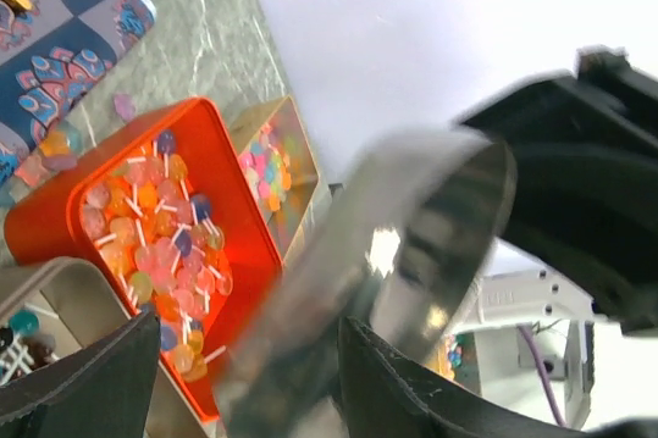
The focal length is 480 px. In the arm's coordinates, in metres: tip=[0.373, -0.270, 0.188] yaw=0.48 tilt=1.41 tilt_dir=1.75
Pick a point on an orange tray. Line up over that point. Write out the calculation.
Orange tray: at (44, 229)
Spot straight below the gripper: (247, 325)
Offset right in the picture ~ 0.019 m (measured parallel to the ground, though from here the point appears left of the landing spot)
Offset up in the picture ~ 0.070 m
Picture right, in the arm's axes = (cos(yaw), sin(yaw)) = (cos(0.48), sin(0.48)) = (0.887, 0.462)
Picture up, in the arm's axes = (-sin(yaw), cos(yaw)) = (-0.462, 0.887)
Move = offset right * picture right + offset up * picture up = 0.019 * (0.887, 0.462) + 0.070 * (-0.462, 0.887) = (-0.015, 0.071) m
New position = tip + move = (0.373, -0.270) + (-0.015, 0.071) = (0.358, -0.199) m
Length of the move = sqrt((-0.015)**2 + 0.071**2) = 0.073 m
Lined up before moving (within 0.02 m)? 0.073 >= 0.02, so no
